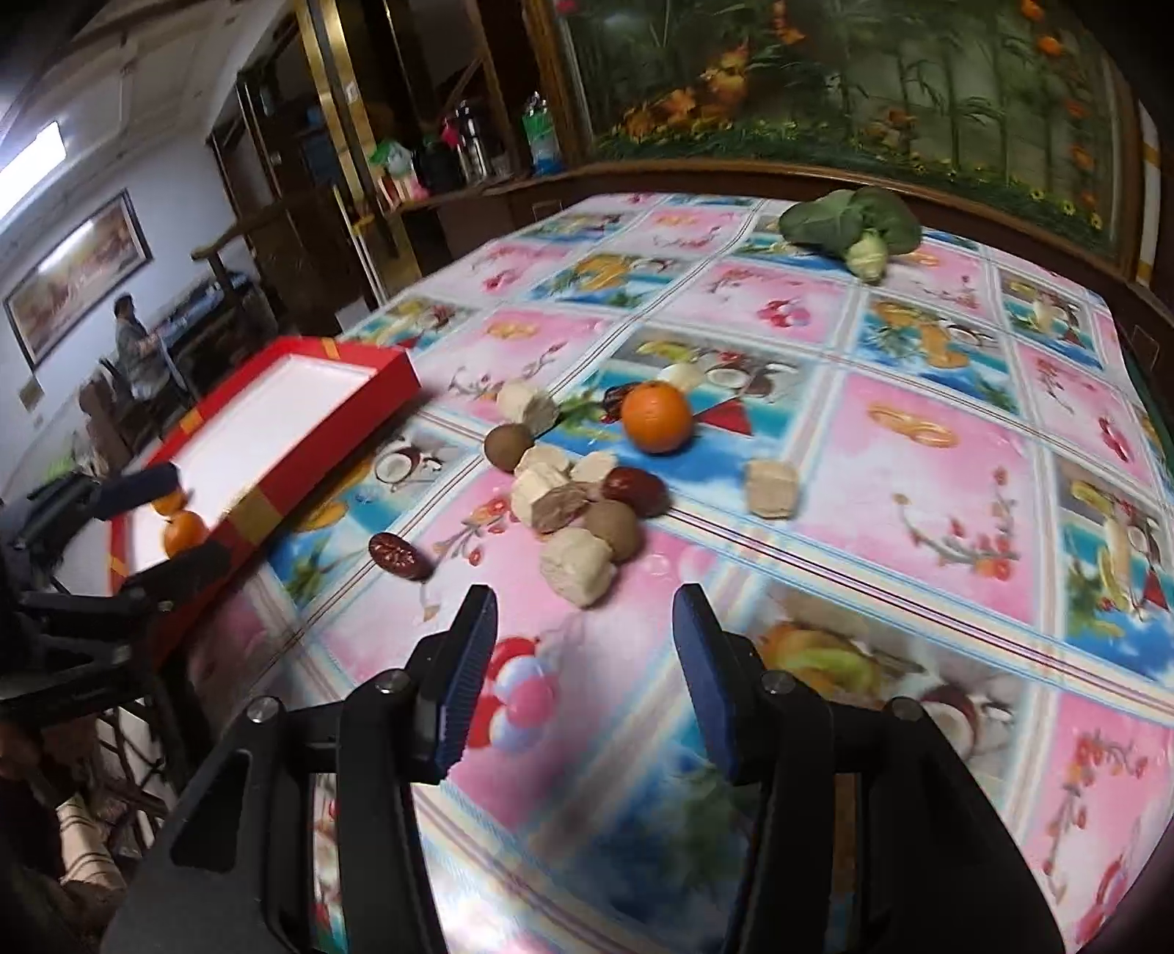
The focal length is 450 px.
1. Is the claim 'the red-rimmed white tray @ column 303, row 402 is not on the right side of the photo' correct?
yes
2. Which way should I slide the crop box to centre the red-rimmed white tray @ column 303, row 402, left or right?
left
